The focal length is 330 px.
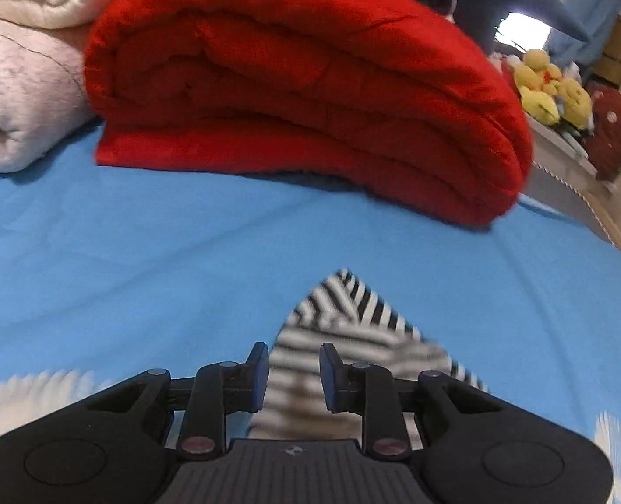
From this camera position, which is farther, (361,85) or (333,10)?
(361,85)

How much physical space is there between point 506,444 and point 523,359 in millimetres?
334

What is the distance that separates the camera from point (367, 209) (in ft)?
1.288

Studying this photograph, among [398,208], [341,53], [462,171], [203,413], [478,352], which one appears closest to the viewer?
[203,413]

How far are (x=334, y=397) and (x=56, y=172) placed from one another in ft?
1.261

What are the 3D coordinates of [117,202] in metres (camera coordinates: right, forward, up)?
(-0.194, 0.284, 0.053)

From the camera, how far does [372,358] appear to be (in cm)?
21.9

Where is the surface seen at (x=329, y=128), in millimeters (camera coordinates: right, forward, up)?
(21, 322, 129)

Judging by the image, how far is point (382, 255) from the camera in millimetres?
345

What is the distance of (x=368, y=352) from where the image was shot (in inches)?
8.74

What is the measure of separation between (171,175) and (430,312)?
31.2cm

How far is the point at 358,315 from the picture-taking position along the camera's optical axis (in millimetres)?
242

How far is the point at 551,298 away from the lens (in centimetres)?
39.6

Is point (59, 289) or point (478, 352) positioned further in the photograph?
point (478, 352)

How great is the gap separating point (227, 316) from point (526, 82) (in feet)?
3.769

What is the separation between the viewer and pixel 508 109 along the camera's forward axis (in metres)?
0.284

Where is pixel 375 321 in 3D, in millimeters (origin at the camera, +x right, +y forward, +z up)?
(51, 243, -53)

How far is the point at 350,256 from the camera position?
1.083ft

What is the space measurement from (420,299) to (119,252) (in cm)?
29.1

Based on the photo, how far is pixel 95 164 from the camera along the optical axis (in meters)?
0.310

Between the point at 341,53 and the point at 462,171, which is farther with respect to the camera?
the point at 462,171

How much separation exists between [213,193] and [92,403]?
0.947 feet

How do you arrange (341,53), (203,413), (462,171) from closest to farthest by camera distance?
1. (203,413)
2. (341,53)
3. (462,171)
